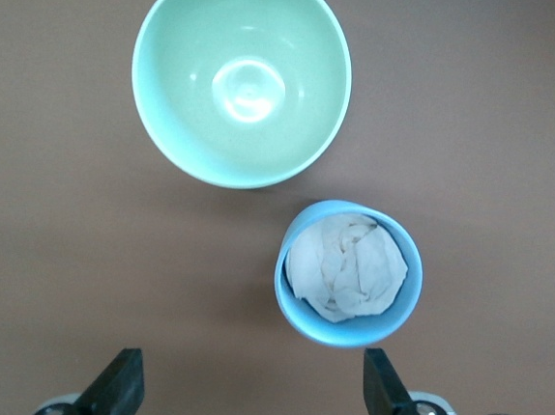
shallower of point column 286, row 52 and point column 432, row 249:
point column 286, row 52
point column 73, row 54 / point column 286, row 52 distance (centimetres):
16.0
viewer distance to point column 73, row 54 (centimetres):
28.0
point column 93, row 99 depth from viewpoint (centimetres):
28.5
